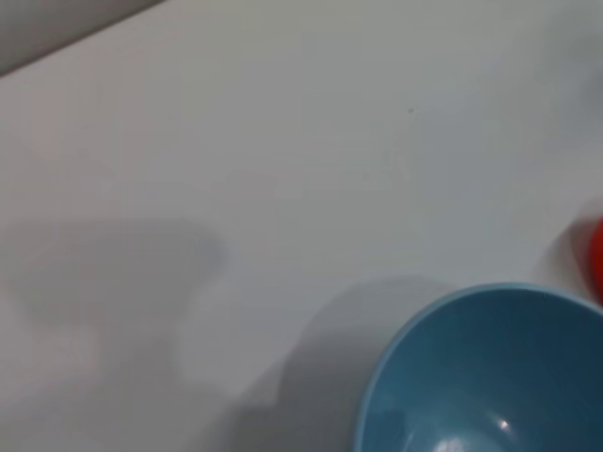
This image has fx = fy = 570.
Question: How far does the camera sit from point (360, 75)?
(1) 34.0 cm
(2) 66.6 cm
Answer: (1) 34.0 cm

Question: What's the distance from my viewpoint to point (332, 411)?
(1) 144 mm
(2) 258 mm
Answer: (2) 258 mm

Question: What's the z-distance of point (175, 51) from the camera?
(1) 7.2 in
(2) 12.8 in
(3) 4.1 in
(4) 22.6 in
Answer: (2) 12.8 in

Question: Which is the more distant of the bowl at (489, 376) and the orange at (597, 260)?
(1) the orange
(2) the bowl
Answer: (1) the orange

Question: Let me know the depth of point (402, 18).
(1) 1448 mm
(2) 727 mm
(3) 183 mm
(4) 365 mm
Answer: (4) 365 mm

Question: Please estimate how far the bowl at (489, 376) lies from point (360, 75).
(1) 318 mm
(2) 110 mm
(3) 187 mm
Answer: (3) 187 mm

